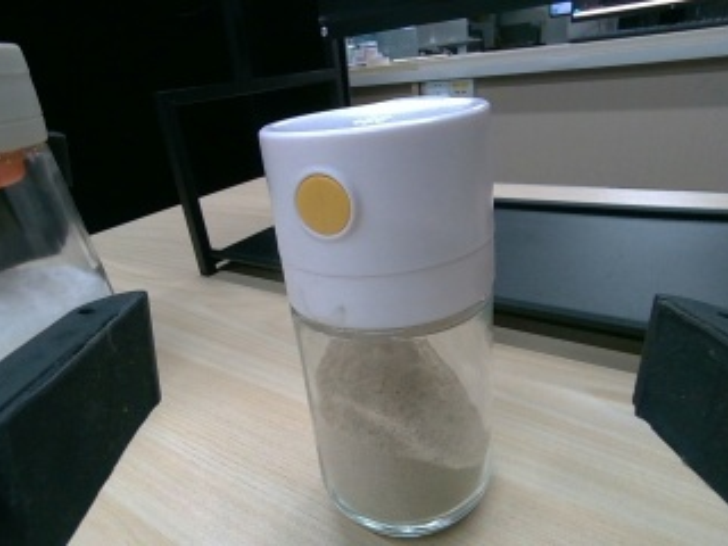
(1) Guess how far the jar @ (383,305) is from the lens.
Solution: It's roughly 11.5 centimeters from the lens.
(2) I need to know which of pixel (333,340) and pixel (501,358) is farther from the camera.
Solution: Pixel (501,358), I'd say.
